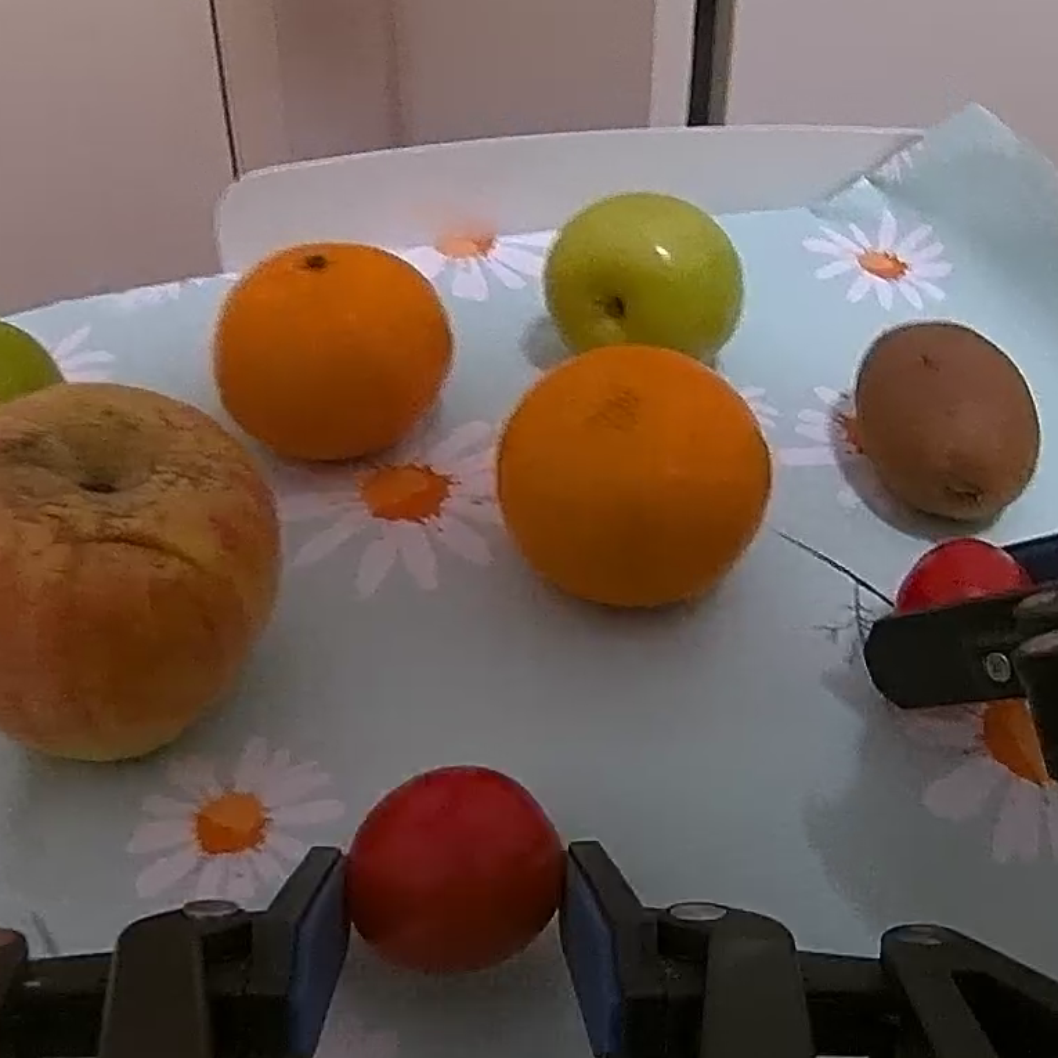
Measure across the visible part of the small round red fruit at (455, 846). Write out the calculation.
Physical size ≈ 3.0 cm
Endpoints: (455, 766), (455, 972)
Apparent size = 972 - 766 = 206 px
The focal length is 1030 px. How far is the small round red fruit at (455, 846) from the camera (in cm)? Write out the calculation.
Depth = focal length × physical size / apparent size = 1030 × 3.0 / 206 = 15.0 cm
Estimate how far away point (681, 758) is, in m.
0.196
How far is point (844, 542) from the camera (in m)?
0.236
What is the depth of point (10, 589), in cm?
15.4
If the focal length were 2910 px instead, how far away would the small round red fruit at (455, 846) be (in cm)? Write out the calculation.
Depth = focal length × physical size / apparent size = 2910 × 3.0 / 206 = 42.4 cm
